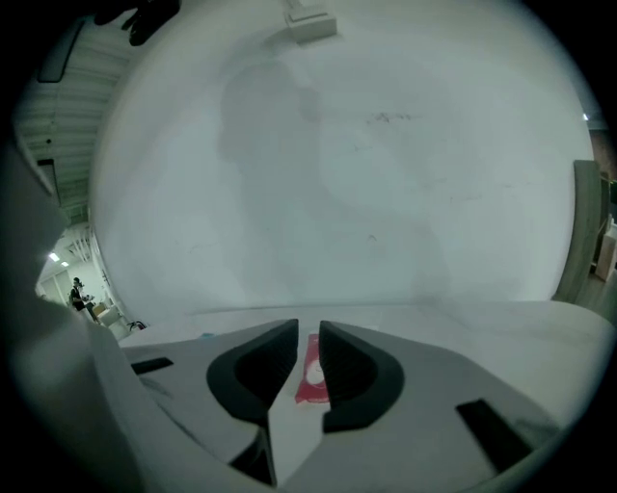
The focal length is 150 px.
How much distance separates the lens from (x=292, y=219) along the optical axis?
246mm

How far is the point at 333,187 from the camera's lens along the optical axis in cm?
21.6

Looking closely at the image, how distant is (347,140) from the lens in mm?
188

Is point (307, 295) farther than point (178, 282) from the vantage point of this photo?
No

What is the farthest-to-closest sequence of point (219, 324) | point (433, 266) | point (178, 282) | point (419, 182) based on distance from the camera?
point (178, 282) > point (219, 324) > point (433, 266) > point (419, 182)

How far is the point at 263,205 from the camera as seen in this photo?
9.88 inches

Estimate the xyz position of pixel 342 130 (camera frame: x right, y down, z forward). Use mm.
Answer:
(54, -178, 185)

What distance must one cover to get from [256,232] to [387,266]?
0.244 m

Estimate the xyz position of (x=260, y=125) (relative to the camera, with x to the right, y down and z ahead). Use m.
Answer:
(-0.082, -0.211, 0.205)

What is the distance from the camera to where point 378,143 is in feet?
0.589

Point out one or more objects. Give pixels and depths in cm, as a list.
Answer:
- red packet (313, 372): 15.4 cm

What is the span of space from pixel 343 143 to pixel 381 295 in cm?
26.4

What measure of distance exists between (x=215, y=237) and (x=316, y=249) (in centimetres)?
23.0

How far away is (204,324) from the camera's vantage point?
0.290 meters

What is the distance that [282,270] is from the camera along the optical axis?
0.912ft

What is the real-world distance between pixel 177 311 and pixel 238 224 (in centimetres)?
50.7

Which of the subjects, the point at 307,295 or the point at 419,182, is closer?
the point at 419,182

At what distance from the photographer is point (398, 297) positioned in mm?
233
